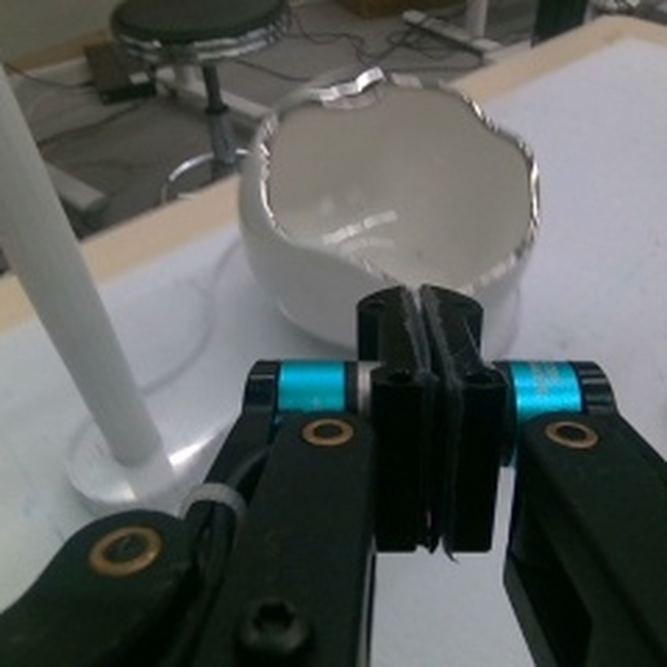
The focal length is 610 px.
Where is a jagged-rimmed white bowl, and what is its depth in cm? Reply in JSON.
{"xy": [393, 195], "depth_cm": 32.1}
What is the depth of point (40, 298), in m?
0.188
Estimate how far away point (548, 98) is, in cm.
51.3
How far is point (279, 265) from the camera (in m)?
0.241
